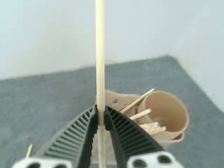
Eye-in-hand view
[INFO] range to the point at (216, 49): 55.8 cm.
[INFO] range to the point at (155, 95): 27.6 cm.
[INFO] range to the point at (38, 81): 42.6 cm.
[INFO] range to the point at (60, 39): 38.8 cm.
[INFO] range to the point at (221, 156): 44.5 cm.
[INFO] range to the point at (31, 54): 38.5 cm.
